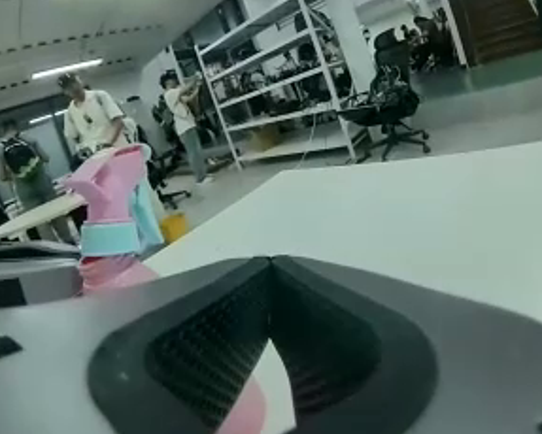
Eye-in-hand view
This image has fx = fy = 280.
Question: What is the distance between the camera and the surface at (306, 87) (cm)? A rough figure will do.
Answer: 307 cm, roughly.

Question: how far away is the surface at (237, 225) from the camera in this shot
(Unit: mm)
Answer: Approximately 521 mm.

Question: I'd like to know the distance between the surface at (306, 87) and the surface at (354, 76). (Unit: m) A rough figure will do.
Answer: About 0.58 m.

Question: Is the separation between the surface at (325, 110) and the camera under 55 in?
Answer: No

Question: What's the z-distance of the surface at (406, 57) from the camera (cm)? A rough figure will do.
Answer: It's about 217 cm away.

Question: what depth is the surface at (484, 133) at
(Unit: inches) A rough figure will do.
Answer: 82 in from the camera.

